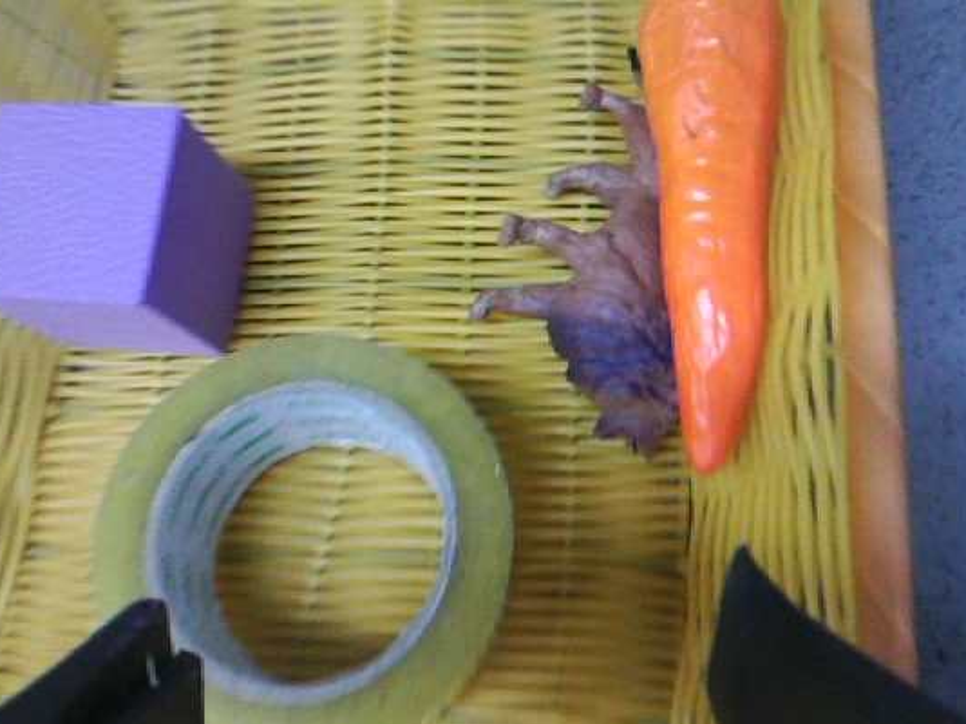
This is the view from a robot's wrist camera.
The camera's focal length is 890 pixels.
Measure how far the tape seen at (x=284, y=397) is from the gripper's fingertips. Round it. 6 in
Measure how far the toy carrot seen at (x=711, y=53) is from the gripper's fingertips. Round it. 8 in
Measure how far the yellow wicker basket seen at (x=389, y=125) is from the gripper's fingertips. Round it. 10 in
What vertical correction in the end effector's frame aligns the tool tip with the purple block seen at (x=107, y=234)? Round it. up: 1 in
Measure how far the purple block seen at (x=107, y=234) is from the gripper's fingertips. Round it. 7 in
